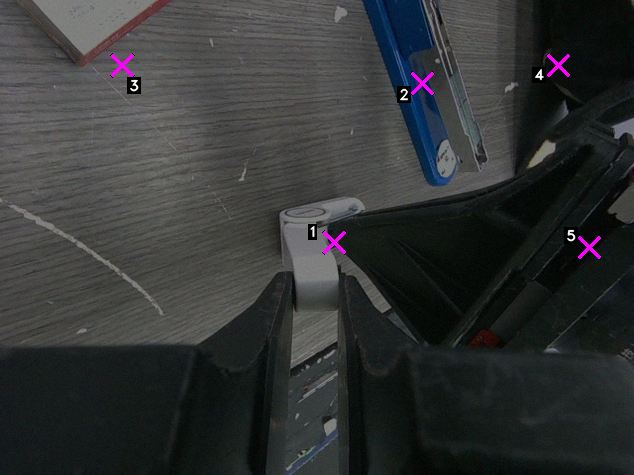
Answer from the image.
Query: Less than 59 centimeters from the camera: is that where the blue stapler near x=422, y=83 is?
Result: yes
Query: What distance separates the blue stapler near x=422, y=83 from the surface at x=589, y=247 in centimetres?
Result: 16.3
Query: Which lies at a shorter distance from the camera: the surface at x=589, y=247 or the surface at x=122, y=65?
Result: surface at x=589, y=247
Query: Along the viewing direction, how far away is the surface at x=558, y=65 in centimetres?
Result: 37.4
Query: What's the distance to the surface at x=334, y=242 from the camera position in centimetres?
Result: 20.0
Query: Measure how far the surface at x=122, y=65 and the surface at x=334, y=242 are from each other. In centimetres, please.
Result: 12.0
